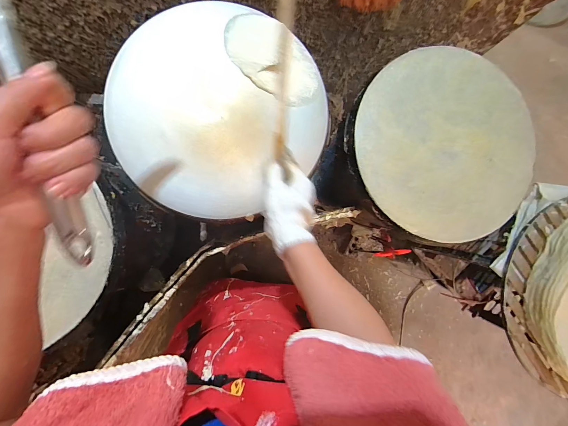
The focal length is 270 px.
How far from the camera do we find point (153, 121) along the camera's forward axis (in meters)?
0.463

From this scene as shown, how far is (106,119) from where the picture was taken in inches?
18.20

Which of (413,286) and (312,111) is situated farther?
(413,286)

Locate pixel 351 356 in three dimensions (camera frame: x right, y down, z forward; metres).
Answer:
(0.054, 0.116, 0.222)

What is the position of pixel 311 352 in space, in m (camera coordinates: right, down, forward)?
(0.022, 0.111, 0.218)

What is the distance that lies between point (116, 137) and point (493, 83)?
720 millimetres

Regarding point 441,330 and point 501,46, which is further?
point 501,46

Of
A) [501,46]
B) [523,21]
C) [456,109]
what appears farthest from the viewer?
[501,46]

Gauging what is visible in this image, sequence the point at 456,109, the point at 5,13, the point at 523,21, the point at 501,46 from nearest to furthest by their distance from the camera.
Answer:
the point at 5,13
the point at 456,109
the point at 523,21
the point at 501,46

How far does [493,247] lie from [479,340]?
3.905ft

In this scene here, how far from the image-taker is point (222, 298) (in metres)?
0.726

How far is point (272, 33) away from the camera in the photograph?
461mm

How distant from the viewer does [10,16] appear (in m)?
0.180

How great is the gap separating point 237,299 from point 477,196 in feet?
1.929

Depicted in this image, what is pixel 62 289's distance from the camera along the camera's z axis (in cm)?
45.3

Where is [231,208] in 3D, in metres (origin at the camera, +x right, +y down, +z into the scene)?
(-0.093, -0.009, 0.482)

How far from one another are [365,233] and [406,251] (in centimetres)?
19.7

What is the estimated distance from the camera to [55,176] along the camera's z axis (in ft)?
0.612

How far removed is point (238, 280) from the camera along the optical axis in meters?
0.879

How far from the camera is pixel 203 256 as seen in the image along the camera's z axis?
0.571 metres

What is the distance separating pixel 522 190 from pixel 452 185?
157mm

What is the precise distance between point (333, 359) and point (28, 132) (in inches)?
10.46
